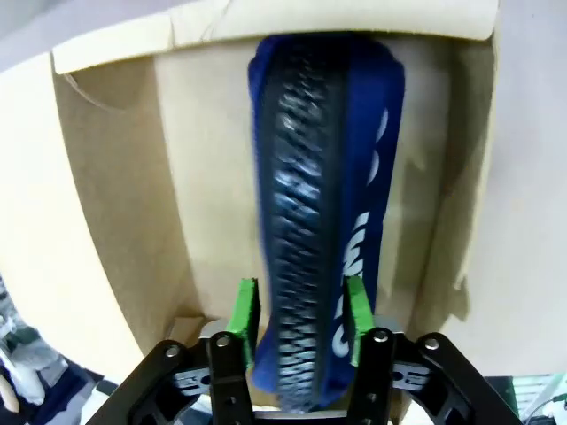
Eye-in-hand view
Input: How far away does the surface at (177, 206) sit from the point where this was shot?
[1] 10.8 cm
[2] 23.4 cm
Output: 2
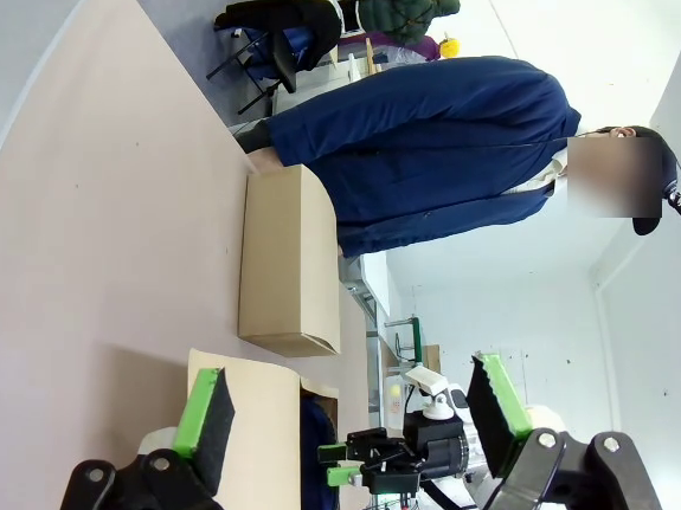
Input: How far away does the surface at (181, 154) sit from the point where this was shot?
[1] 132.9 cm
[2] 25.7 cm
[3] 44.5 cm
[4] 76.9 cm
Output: 3
